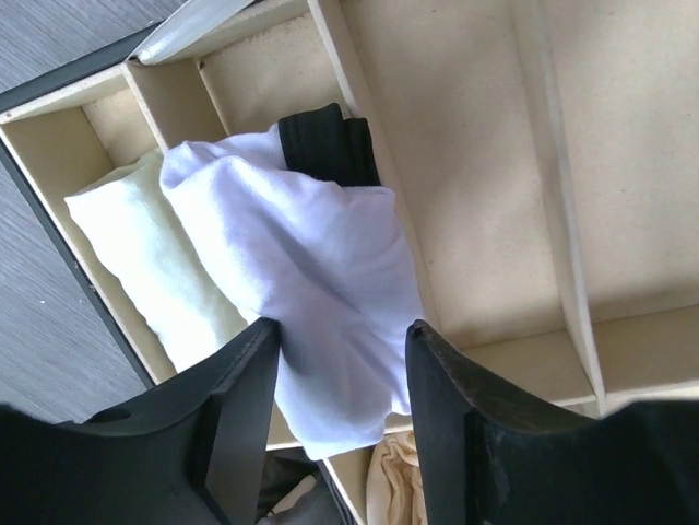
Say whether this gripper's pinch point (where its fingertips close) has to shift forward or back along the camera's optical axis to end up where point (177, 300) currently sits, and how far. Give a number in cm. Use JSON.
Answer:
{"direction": "forward", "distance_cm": 3.4}

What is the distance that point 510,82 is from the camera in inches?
6.88

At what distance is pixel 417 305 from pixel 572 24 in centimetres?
11.1

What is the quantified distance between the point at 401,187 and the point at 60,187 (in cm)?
13.2

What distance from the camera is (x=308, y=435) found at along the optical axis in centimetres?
15.4

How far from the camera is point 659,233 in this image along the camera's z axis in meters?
0.19

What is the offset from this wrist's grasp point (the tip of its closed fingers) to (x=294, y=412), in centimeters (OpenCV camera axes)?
(-1.5, 2.9, 0.3)

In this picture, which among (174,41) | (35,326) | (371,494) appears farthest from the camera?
(35,326)

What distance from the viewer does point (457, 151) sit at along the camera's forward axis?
0.619 feet

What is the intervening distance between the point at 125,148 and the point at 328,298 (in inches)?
4.98

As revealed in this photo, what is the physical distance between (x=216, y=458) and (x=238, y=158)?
8.3 centimetres

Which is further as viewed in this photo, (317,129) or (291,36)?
(291,36)

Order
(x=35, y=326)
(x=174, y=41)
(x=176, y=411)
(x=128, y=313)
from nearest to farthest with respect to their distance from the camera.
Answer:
(x=176, y=411)
(x=174, y=41)
(x=128, y=313)
(x=35, y=326)

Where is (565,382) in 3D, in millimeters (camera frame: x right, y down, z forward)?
(86, 48, 187)

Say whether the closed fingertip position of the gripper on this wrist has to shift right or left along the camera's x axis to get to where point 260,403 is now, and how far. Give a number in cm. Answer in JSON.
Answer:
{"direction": "left", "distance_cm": 1.9}

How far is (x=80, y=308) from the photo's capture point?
0.26m

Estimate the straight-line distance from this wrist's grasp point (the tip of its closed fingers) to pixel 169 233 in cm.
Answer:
7.4

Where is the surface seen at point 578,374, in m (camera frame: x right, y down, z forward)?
(0.092, 0.045, 0.188)

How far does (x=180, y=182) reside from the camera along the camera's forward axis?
0.14m

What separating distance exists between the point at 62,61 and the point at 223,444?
190 mm

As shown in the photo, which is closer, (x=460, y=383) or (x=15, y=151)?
(x=460, y=383)

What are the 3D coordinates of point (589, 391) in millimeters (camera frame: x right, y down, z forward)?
(92, 49, 179)

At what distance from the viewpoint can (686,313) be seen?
0.648 feet

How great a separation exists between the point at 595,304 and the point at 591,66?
10.0 cm

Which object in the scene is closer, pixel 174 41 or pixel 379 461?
pixel 174 41

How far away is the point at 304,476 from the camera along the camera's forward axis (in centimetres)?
24.8

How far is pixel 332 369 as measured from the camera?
14.5cm
